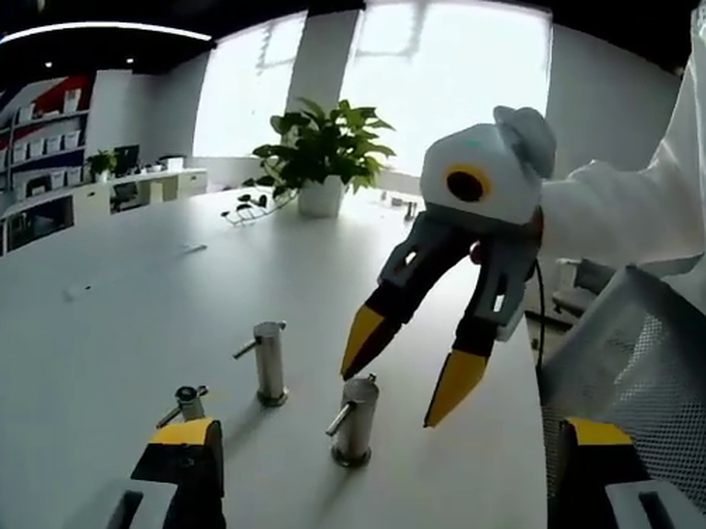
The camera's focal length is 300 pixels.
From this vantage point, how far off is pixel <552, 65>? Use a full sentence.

From the viewpoint of this photo, pixel <552, 65> is 157.0 centimetres away.

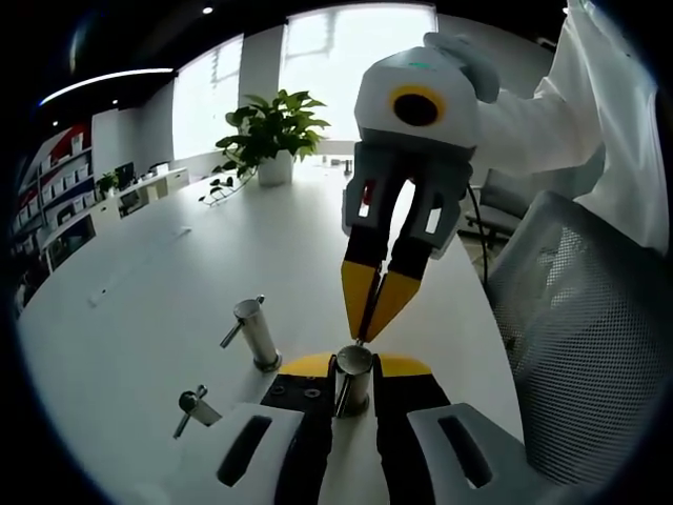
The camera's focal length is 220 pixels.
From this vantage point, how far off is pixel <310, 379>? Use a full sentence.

From the viewpoint of this photo, pixel <310, 379> is 8.3 centimetres away.

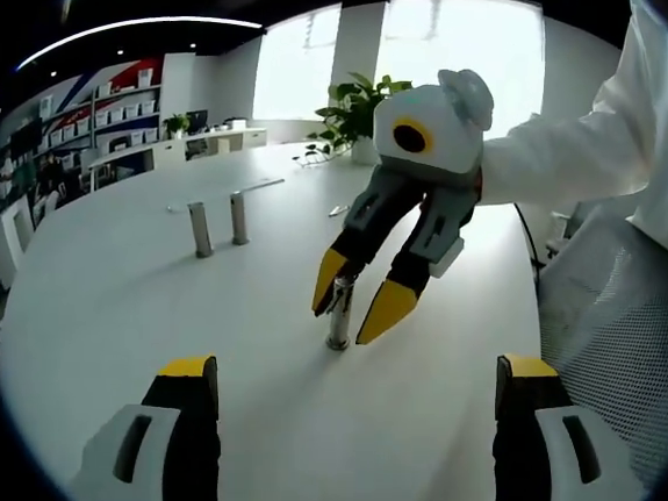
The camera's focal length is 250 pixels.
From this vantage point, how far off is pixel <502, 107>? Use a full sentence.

From the viewpoint of this photo, pixel <502, 107> is 157.2 centimetres away.

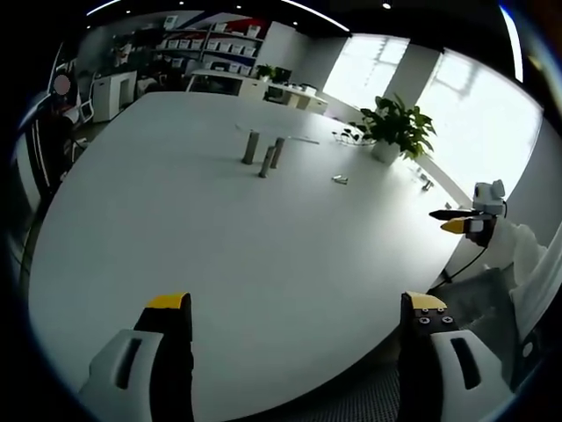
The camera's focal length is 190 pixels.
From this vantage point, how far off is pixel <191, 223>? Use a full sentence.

From the viewpoint of this photo, pixel <191, 223> is 21.9 centimetres away.

